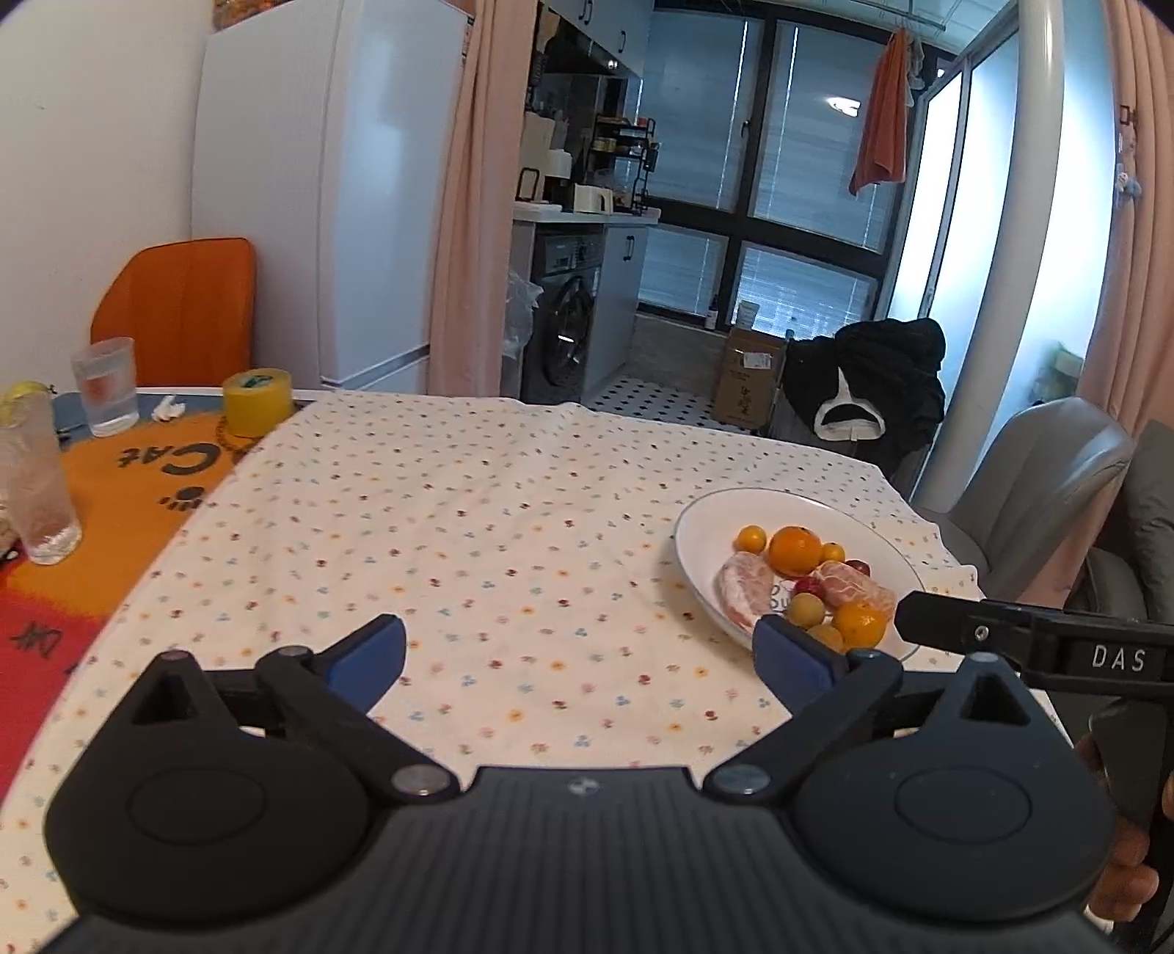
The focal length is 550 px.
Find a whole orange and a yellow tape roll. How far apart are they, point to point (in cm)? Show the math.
Whole orange: at (792, 555), depth ≈ 39.7 cm
Yellow tape roll: at (258, 398), depth ≈ 48.0 cm
Offset across the image ≈ 51.0 cm
Depth offset = 48.0 - 39.7 = 8.3 cm
Distance = √(offset across the image² + depth offset²) = √(51.0² + 8.3²) = 51.7 cm
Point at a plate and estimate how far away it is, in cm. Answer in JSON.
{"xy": [711, 521], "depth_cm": 42.2}
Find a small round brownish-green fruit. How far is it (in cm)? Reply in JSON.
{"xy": [805, 610], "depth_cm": 34.9}
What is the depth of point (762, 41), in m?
2.005
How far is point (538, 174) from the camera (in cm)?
164.0
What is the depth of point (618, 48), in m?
1.840
